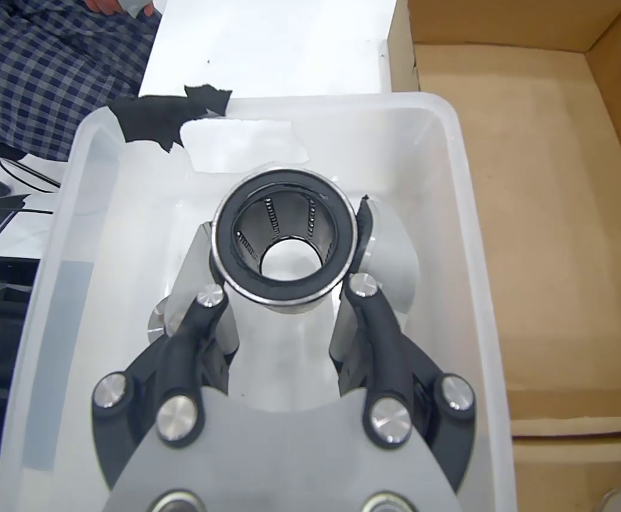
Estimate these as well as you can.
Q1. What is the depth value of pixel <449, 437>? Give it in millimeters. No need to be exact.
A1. ~67 millimetres

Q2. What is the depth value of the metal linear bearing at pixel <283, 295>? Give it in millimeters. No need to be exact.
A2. ~99 millimetres

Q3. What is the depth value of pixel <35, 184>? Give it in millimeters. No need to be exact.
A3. ~555 millimetres

